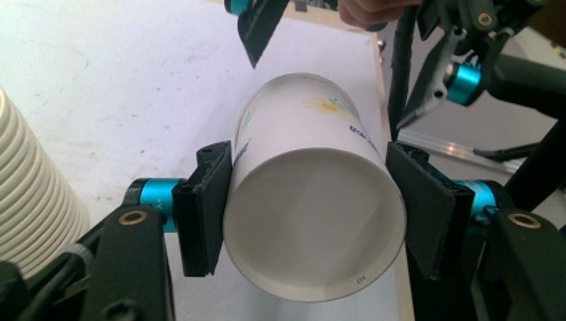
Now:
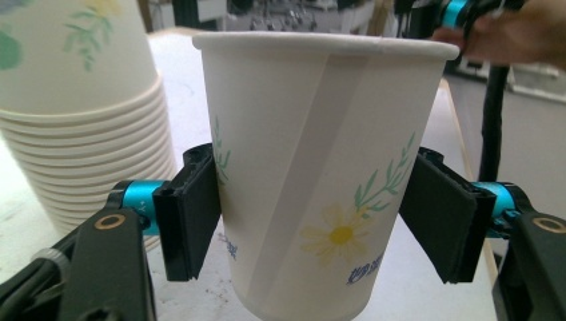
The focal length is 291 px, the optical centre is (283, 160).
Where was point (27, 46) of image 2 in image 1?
out of view
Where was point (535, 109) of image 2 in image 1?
hidden
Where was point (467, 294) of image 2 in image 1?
hidden
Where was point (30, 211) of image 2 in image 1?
out of view
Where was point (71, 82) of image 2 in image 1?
out of view
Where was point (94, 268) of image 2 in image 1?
on the gripper
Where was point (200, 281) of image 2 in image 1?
hidden
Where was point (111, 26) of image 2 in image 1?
out of view
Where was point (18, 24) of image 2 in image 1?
out of view
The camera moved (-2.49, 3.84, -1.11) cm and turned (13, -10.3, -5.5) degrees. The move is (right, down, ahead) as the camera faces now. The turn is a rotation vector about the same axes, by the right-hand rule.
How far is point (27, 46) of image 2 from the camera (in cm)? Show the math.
In image 1: out of view, so can't triangulate
Estimated depth ≈ 9.9 cm
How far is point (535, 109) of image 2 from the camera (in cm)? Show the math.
In image 1: hidden, so can't triangulate
Estimated depth ≈ 182.9 cm
